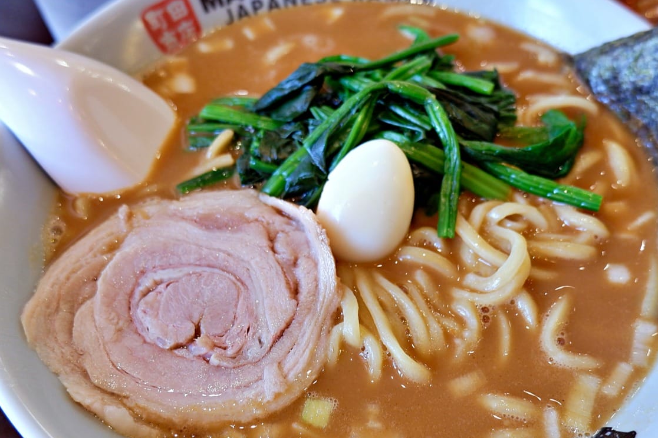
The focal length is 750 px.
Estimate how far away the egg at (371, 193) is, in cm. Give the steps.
Edges: (365, 141), (364, 262)
True size ~ 3.2 cm
Apparent size = sqrt((365 - 364)**2 + (262 - 141)**2) = 121 px
Distance = focal length * true size / apparent size = 750 * 3.2 / 121 = 19.8 cm
